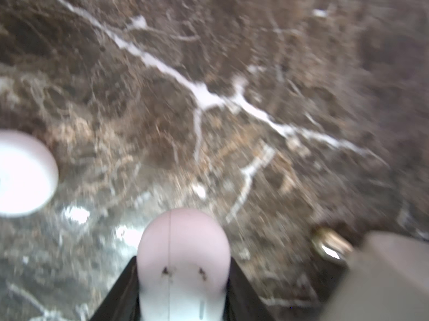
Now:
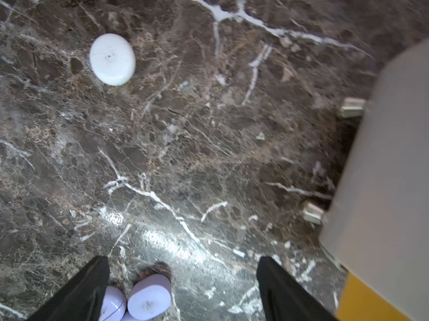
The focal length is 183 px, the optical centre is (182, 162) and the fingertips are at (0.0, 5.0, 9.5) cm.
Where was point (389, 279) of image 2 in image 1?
out of view
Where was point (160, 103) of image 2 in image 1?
[107, 221]
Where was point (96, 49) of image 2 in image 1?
out of view
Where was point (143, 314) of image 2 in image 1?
out of view
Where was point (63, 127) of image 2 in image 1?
out of view
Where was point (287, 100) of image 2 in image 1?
[282, 213]
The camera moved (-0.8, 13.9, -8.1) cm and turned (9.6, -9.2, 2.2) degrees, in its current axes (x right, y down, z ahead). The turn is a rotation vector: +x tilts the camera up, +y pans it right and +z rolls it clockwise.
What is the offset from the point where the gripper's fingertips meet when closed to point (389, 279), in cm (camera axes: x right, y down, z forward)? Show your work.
Match in image 1: out of view, so can't triangulate
Depth by eye ≈ 11.6 cm
Right of the camera ≈ 13.2 cm
Down from the camera ≈ 7.0 cm
From the fingertips = (right, down, depth) - fingertips = (13.2, 7.0, 11.6) - (0.0, 5.0, 9.5) = (13.2, 2.0, 2.1) cm
Between the fingers? no
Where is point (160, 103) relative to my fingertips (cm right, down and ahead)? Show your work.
Match in image 1: (107, 221)
Lens distortion: small
With the camera's turn undone = (107, 221) rotated by (-9.6, 9.2, -2.2) degrees = (138, 255)
Parallax in y = 255 - 103 = 152 px
Pixels from centre = 255 - 162 = 93 px
Depth = (focal length * move down - pixels from centre * move ahead) / parallax = (183 * 13.9 - 93 * (-8.1)) / 152 = (2543.7 - (-753.3)) / 152 = 3297 / 152 = 21.7 cm
Right of the camera ≈ -2.6 cm
Down from the camera ≈ -6.5 cm
From the fingertips = (right, down, depth) - fingertips = (-2.6, -6.5, 21.7) - (0.0, 5.0, 9.5) = (-2.6, -11.5, 12.2) cm
Between the fingers? no
